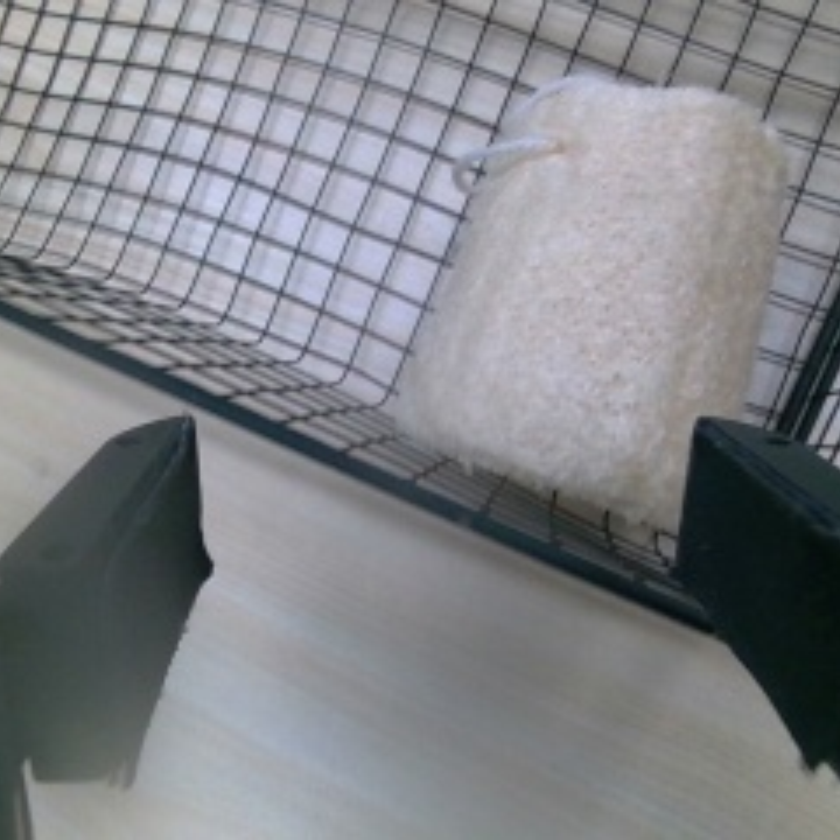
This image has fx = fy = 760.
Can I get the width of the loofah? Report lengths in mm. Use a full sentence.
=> The physical width of the loofah comes out to 61 mm.
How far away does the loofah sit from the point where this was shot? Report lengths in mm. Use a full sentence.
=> From the lens, the loofah is about 133 mm away.
